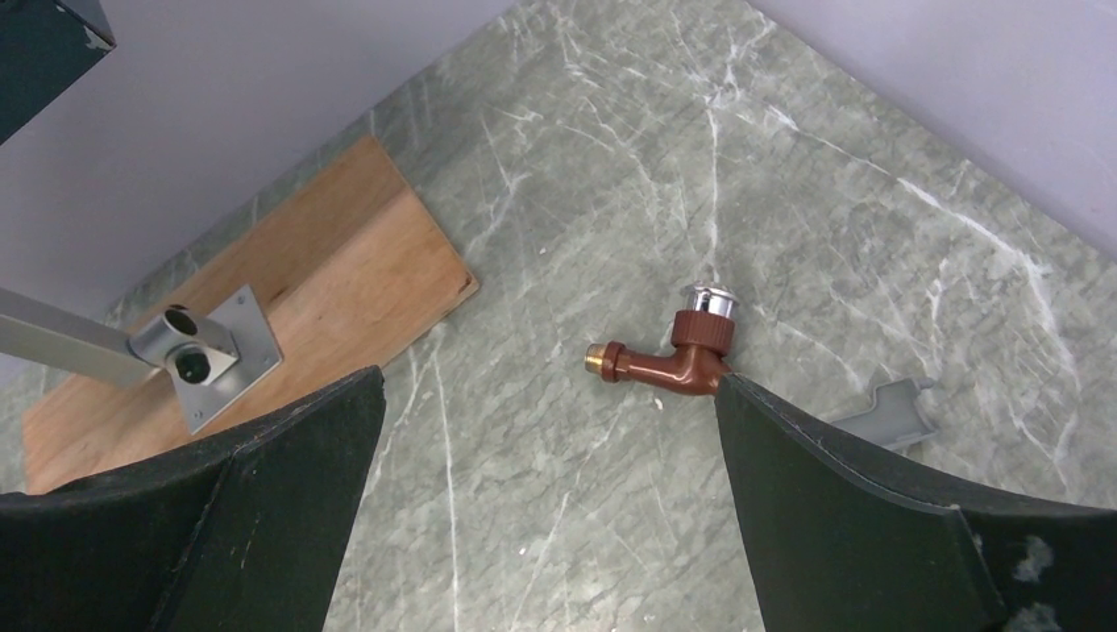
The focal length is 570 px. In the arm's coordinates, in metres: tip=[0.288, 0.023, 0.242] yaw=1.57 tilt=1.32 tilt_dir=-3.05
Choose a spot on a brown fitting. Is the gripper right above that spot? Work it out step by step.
Brown fitting: at (689, 371)
Where the gripper would land: (691, 493)
Gap right in the picture: about 0.009 m
Gap up in the picture: about 0.070 m
Picture right, in the arm's axes = (cos(yaw), sin(yaw)) = (cos(1.57), sin(1.57)) = (0.001, 1.000)
Picture up, in the arm's axes = (-sin(yaw), cos(yaw)) = (-1.000, 0.001)
Move = gap right * picture right + gap up * picture up = 0.009 * (0.001, 1.000) + 0.070 * (-1.000, 0.001) = (-0.070, 0.009) m
Goal = tip + move = (0.288, 0.023) + (-0.070, 0.009) = (0.218, 0.032) m
Distance to move = sqrt((-0.070)^2 + 0.009^2) = 0.071 m
Lined up (within 0.02 m)? 0.071 >= 0.02, so no
